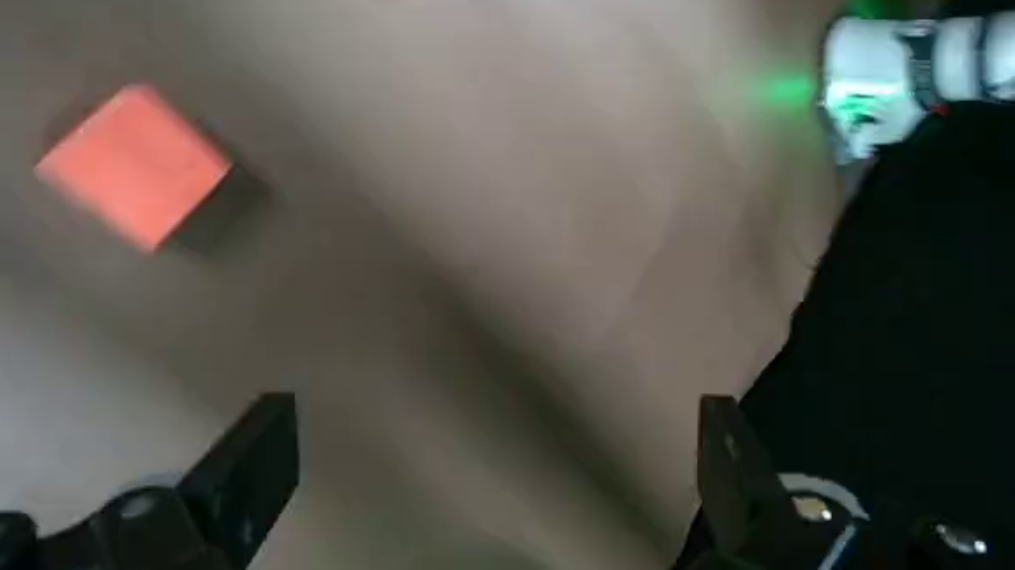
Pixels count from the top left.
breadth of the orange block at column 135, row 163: 7 cm
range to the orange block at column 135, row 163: 36 cm
